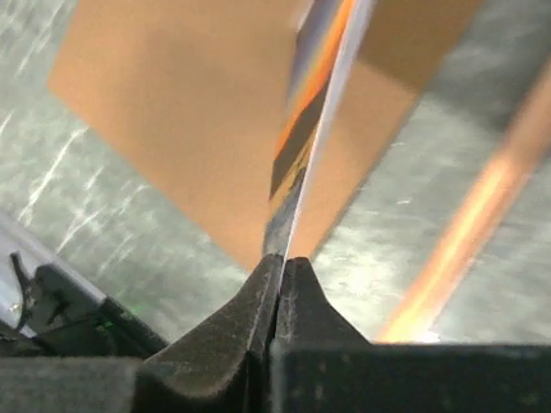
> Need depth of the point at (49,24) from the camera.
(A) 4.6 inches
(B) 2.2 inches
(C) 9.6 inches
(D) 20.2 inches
D
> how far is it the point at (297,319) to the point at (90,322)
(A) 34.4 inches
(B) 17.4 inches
B
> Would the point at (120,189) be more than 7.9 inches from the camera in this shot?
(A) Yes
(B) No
A
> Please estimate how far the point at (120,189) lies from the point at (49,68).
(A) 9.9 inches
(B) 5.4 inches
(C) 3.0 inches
B
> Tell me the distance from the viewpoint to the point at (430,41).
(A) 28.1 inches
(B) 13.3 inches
B
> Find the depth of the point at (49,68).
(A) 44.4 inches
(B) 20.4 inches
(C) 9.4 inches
B
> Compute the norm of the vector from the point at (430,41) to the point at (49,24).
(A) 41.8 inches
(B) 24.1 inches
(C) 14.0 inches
C
